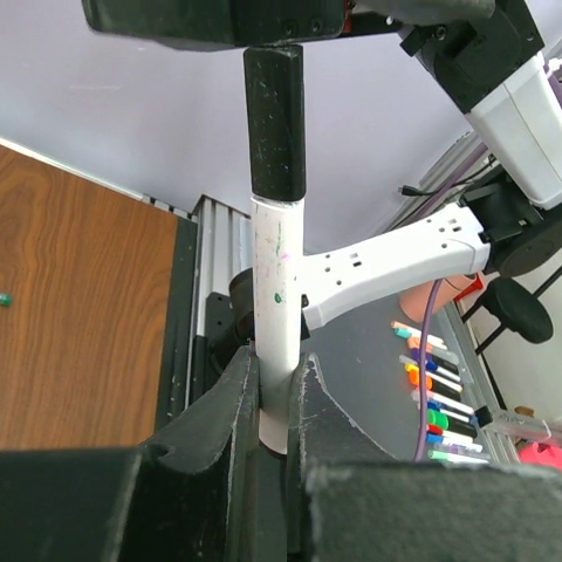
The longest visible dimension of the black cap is 3.1 cm.
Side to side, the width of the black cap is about 1.1 cm.
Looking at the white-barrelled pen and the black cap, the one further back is the white-barrelled pen.
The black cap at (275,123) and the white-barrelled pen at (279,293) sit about 4.2 cm from each other.
